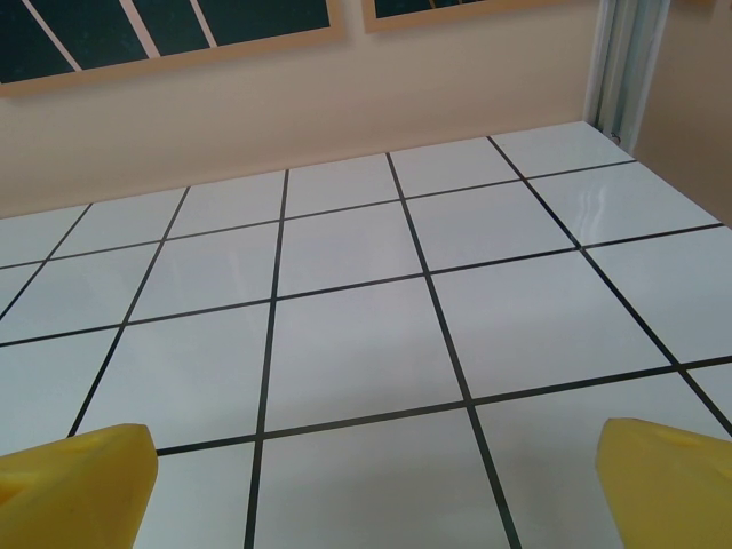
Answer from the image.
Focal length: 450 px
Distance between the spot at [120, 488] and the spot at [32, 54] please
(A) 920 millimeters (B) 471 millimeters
(B)
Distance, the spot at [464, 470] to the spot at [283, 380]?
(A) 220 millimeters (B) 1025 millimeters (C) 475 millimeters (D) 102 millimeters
(D)
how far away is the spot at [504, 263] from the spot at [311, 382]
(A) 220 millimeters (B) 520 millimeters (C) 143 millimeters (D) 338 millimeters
(C)
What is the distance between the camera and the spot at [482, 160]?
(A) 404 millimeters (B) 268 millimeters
(A)
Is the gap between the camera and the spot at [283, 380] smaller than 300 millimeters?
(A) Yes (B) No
(A)
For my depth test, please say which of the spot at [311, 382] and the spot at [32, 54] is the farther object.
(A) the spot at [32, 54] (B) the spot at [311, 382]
(A)
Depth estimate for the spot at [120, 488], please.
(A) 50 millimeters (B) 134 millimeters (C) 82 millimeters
(C)
